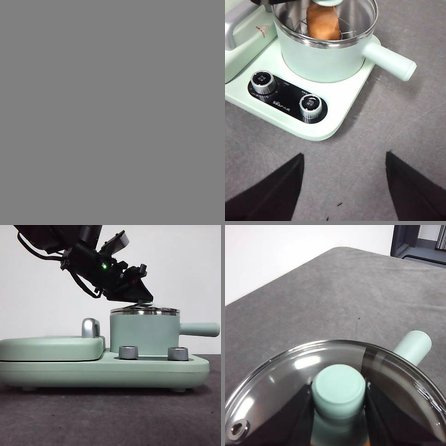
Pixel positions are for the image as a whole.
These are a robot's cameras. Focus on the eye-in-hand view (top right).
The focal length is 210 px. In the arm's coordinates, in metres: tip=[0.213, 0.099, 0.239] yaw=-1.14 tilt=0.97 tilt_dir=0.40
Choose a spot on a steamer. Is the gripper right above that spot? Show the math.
Steamer: at (326, 60)
Spot straight below the gripper: (336, 215)
Gap right in the picture ≈ -0.022 m
Gap up in the picture ≈ 0.189 m
Picture right, in the arm's axes = (cos(yaw), sin(yaw)) = (cos(-1.14), sin(-1.14)) = (0.418, -0.909)
Picture up, in the arm's axes = (-sin(yaw), cos(yaw)) = (0.909, 0.418)
Move = gap right × picture right + gap up × picture up = -0.022 × (0.418, -0.909) + 0.189 × (0.909, 0.418) = (0.163, 0.099) m
Target = tip + move = (0.213, 0.099) + (0.163, 0.099) = (0.376, 0.198) m
Distance to move = √(0.163² + 0.099²) = 0.191 m
Lined up (within 0.02 m)? 0.191 ≥ 0.02, so no
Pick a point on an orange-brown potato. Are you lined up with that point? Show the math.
Orange-brown potato: at (323, 22)
Spot straight below the gripper: (336, 215)
Gap right in the picture ≈ -0.028 m
Gap up in the picture ≈ 0.233 m
Picture right, in the arm's axes = (cos(yaw), sin(yaw)) = (cos(-1.14), sin(-1.14)) = (0.418, -0.909)
Picture up, in the arm's axes = (-sin(yaw), cos(yaw)) = (0.909, 0.418)
Move = gap right × picture right + gap up × picture up = -0.028 × (0.418, -0.909) + 0.233 × (0.909, 0.418) = (0.200, 0.123) m
Target = tip + move = (0.213, 0.099) + (0.200, 0.123) = (0.413, 0.222) m
Distance to move = √(0.200² + 0.123²) = 0.235 m
Lined up (within 0.02 m)? 0.235 ≥ 0.02, so no
